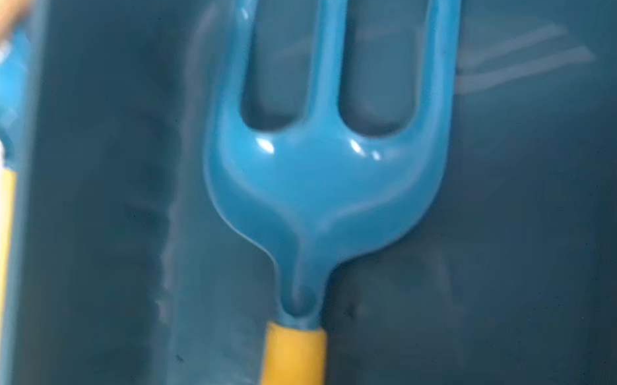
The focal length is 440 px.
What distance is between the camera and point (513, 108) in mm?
139

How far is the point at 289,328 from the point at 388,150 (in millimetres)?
54

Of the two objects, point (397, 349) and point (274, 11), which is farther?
point (274, 11)

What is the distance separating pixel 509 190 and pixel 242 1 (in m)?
0.097

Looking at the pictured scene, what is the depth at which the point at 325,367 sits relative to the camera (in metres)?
0.138

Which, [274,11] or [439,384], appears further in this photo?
[274,11]

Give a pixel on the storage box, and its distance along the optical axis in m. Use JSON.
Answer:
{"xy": [570, 378], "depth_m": 0.127}

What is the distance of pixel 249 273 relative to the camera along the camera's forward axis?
148mm

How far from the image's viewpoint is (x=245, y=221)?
0.136 m

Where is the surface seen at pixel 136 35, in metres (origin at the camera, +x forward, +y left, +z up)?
(0.138, 0.055, 0.046)

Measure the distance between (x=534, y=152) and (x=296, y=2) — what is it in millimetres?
81

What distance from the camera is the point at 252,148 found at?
5.44 inches

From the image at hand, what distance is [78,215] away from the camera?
0.117 m

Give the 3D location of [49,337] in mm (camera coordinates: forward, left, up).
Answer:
(107, 71, -37)

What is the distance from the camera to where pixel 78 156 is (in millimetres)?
118

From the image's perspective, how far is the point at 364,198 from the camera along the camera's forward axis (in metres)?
0.133
